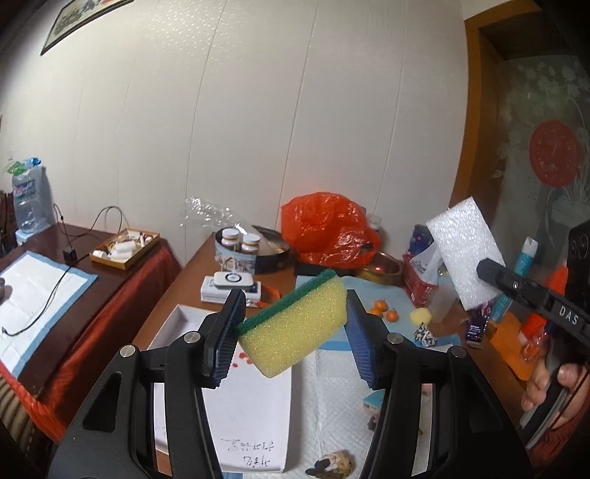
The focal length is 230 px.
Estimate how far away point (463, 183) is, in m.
0.79
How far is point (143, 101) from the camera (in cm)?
68.0
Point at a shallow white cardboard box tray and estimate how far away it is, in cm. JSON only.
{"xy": [249, 409], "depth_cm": 28.8}
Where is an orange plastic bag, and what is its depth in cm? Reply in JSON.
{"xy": [326, 227], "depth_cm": 66.8}
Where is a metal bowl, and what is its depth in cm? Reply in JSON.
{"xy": [373, 272], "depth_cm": 67.9}
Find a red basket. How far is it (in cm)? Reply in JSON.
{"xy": [420, 292], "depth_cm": 62.8}
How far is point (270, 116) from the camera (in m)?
0.75
